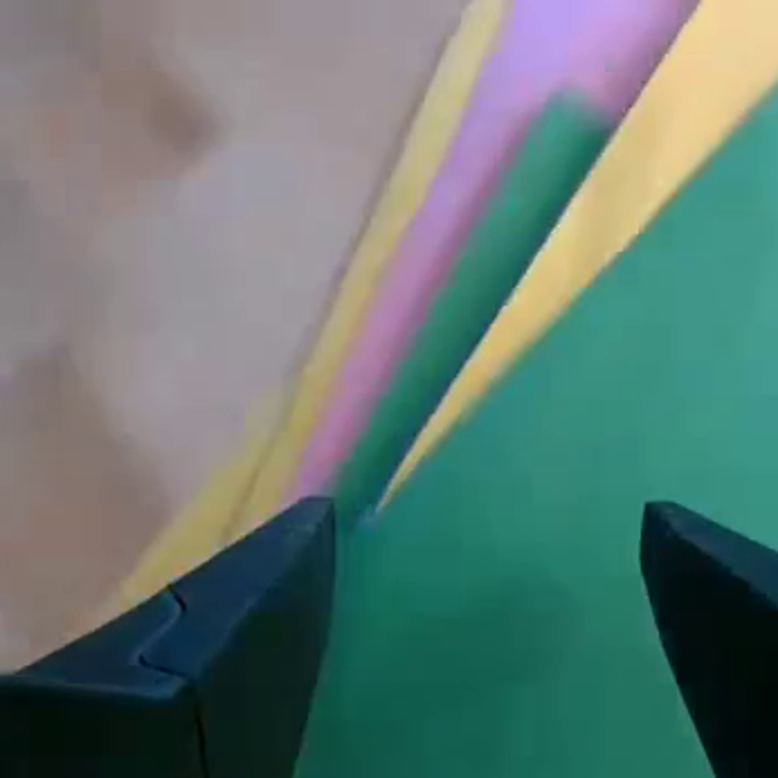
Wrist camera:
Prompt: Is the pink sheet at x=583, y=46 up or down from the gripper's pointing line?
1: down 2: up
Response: 2: up

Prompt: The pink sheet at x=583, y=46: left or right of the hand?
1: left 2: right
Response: 2: right

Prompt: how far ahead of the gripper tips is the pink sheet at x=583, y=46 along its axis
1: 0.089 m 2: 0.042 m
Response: 1: 0.089 m

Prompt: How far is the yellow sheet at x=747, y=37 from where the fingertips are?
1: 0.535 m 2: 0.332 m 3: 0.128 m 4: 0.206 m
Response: 3: 0.128 m

